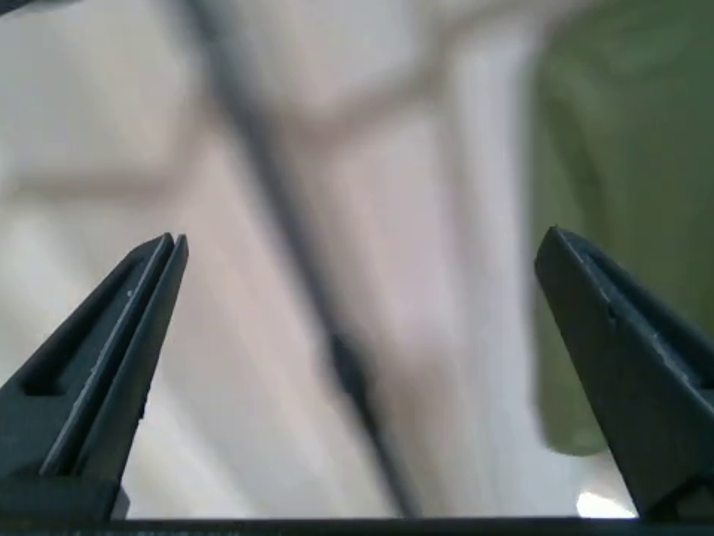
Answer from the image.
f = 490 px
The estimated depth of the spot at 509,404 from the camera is 618 millimetres.
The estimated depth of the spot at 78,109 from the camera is 359 millimetres.
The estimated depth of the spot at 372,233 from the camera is 513 millimetres.
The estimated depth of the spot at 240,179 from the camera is 389 millimetres.
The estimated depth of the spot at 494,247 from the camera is 494 millimetres.
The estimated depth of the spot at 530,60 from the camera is 396 millimetres.
